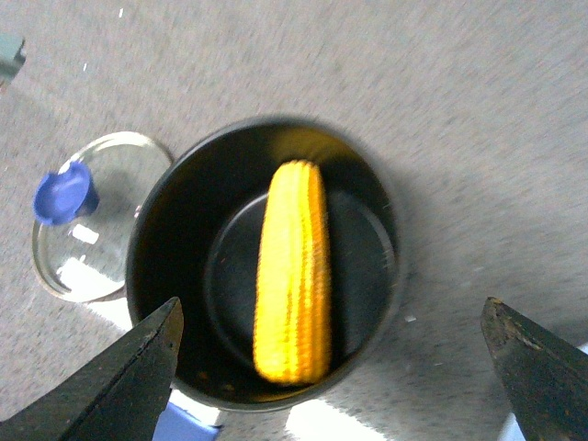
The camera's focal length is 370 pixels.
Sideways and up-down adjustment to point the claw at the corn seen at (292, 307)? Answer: 0.4 inches to the left and 3.4 inches down, then it's aligned.
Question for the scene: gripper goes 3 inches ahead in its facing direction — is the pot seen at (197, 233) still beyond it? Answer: yes
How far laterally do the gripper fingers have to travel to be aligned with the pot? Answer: 3.3 inches to the left, approximately.
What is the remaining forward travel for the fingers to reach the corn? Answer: About 3.6 inches.
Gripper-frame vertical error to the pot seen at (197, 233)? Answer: In the gripper's frame, the vertical correction needed to align with the pot seen at (197, 233) is 3.0 inches down.
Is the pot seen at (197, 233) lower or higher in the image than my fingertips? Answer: In the image, the pot seen at (197, 233) appears higher than the fingertips.
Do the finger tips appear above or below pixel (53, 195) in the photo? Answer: The finger tips appear below pixel (53, 195) in the photo.
